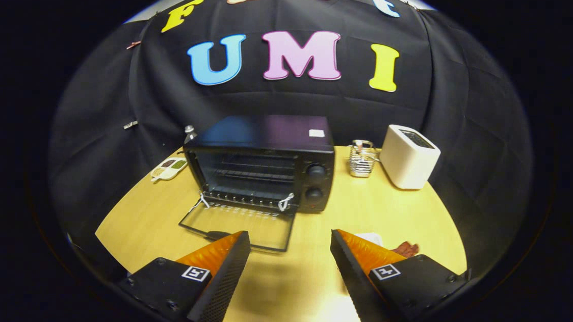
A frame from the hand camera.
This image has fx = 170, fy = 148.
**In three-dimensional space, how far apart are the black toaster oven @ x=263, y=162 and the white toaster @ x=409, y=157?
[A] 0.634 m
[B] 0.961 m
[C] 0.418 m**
C

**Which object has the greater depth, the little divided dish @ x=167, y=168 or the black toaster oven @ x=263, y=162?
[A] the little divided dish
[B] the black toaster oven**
A

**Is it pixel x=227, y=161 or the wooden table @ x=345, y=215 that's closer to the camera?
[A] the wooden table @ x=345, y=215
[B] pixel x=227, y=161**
A

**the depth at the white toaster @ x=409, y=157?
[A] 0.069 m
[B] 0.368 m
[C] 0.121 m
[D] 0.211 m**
B

